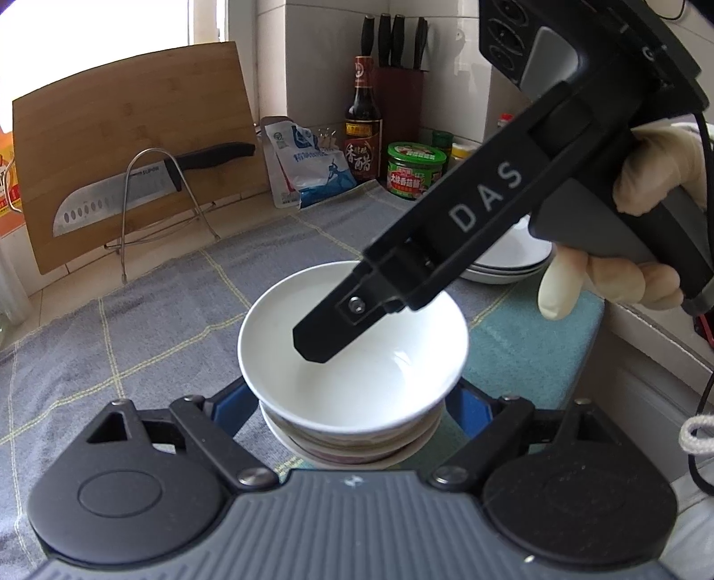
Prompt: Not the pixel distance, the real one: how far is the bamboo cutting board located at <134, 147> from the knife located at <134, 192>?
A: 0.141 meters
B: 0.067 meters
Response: B

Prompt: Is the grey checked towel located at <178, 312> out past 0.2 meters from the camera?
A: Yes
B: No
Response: A

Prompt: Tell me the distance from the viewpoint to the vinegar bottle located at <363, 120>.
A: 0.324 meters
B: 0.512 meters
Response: B

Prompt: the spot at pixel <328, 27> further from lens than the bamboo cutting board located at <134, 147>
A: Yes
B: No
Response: A

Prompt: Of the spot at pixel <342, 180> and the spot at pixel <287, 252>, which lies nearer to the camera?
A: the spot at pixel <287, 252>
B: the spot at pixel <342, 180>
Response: A

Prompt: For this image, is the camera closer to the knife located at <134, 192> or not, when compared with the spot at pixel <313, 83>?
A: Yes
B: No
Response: A

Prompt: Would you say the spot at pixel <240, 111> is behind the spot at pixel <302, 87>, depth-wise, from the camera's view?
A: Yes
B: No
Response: B

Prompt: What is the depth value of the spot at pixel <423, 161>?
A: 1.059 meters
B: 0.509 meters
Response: B

